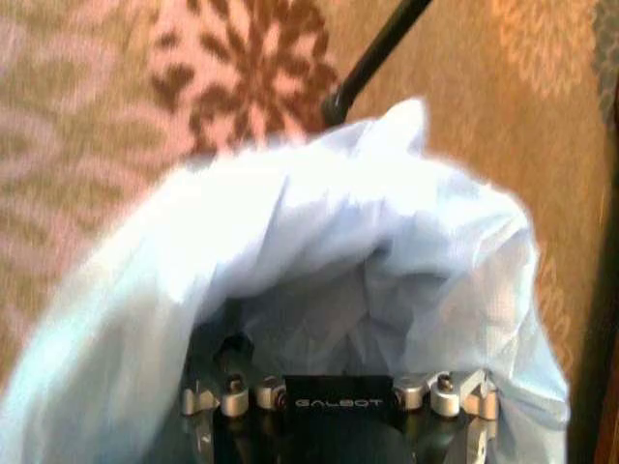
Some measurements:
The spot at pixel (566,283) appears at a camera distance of 60 centimetres.
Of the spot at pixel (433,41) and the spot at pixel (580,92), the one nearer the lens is the spot at pixel (433,41).
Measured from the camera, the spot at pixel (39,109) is 28 centimetres away.
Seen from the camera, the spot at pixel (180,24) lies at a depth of 32 centimetres.
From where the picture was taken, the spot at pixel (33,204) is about 28 centimetres away.
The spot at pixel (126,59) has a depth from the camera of 30 centimetres.
